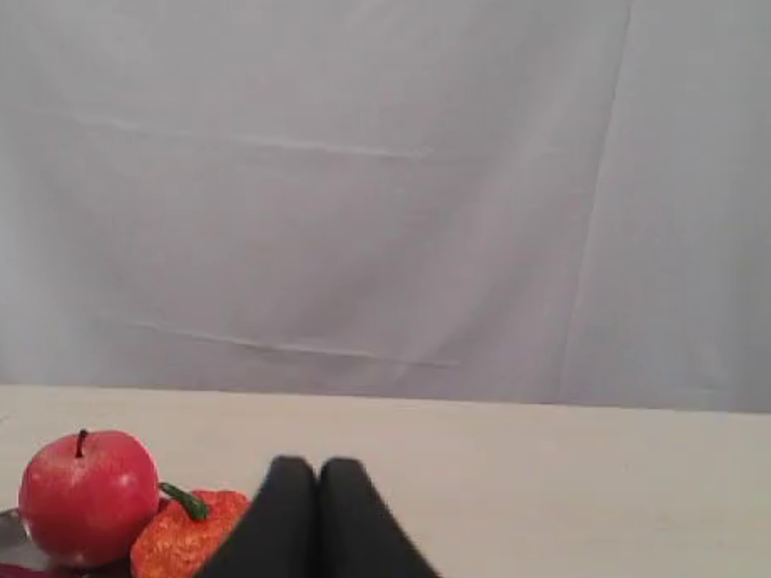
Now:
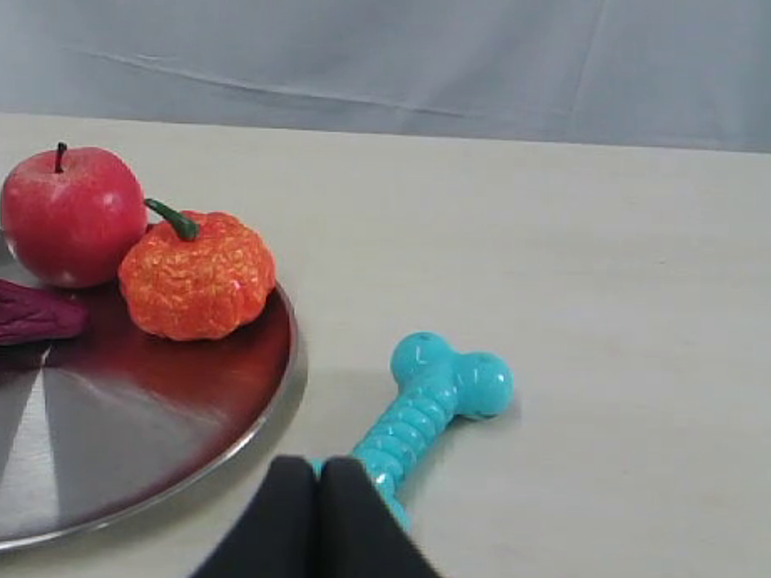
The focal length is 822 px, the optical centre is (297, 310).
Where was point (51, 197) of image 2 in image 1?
[70, 482]
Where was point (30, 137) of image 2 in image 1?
[53, 410]
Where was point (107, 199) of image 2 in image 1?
[123, 481]
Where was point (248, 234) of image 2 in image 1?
hidden
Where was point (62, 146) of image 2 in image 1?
[84, 432]
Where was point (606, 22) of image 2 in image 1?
[585, 286]
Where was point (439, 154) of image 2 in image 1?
[436, 419]
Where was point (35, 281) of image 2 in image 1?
[49, 562]
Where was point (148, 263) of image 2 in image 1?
[159, 546]
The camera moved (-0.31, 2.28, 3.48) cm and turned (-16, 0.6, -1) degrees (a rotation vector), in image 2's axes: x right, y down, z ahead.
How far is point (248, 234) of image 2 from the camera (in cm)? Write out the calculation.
Match in image 1: hidden, so can't triangulate
Depth ≈ 44.8 cm
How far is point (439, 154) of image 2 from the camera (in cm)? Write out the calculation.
Match in image 1: (436, 419)
Lens distortion: small
With the camera's turn undone = (436, 419) rotated by (16, -0.6, 1) degrees = (427, 190)
Shift in y = 190 - 154 = 36 px
Pixels from centre = 190 - 310 = -120 px
Depth = (focal length * move down - pixels from centre * move ahead) / shift = (822 * 2.28 - (-120) * 3.48) / 36 = (1874.16 - (-417.6)) / 36 = 2291.76 / 36 = 63.7 cm
